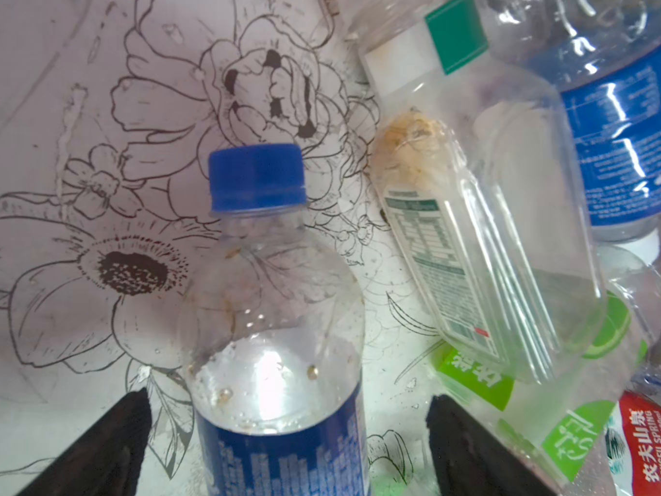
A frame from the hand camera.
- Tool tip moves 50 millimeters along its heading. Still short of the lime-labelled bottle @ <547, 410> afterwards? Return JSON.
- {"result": false}
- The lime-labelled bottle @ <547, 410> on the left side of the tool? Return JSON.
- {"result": false}
